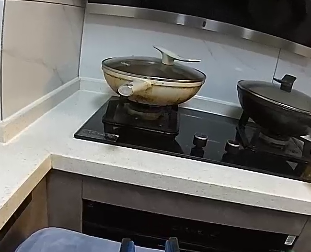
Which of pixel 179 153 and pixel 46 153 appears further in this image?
pixel 179 153

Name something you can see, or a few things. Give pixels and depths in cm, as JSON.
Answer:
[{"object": "hob", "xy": [206, 142], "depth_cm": 86.9}]

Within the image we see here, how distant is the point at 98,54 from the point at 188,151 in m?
0.62

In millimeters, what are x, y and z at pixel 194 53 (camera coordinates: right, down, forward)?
(155, -290, 1144)

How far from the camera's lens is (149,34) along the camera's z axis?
3.723 feet

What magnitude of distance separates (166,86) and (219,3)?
421 millimetres

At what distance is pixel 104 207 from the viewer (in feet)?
2.37

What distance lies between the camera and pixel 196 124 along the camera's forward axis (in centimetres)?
99.8

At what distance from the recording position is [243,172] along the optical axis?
0.74m

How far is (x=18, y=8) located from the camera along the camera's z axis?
63.4 centimetres

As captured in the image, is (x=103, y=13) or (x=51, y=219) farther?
(x=103, y=13)

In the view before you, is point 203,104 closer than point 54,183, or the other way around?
point 54,183

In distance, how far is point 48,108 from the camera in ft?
3.04

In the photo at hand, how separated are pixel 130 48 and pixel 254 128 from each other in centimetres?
57.1

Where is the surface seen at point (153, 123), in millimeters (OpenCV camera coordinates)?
(-6, -9, 908)

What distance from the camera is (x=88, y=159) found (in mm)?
669

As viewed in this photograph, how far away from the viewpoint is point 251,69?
3.737 ft

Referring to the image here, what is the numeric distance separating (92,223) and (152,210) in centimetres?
17.6
